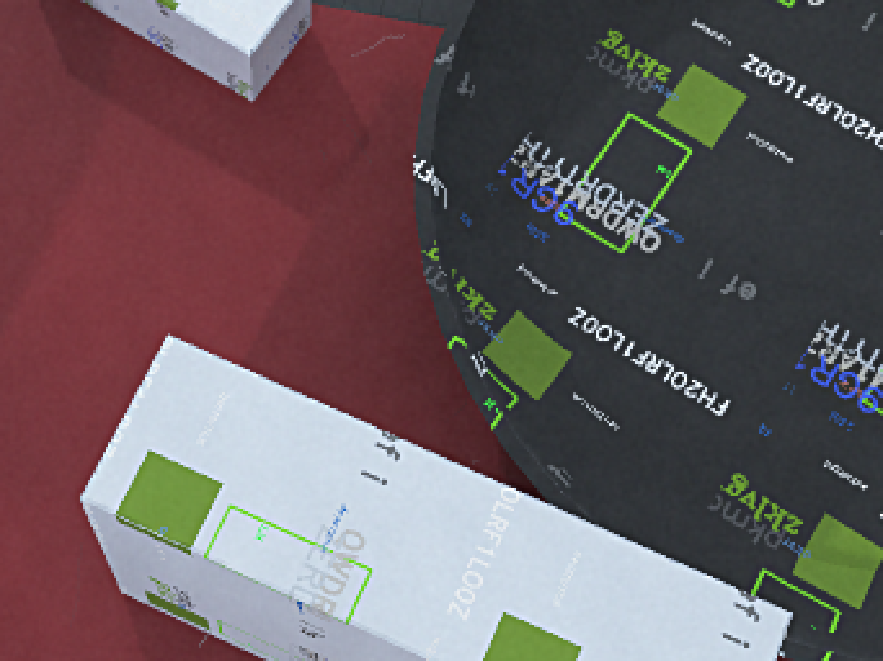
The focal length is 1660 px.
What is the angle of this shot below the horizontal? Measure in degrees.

~68°.

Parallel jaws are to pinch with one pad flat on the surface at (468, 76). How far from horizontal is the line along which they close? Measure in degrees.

~41°.

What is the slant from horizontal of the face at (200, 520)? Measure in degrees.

~0°.

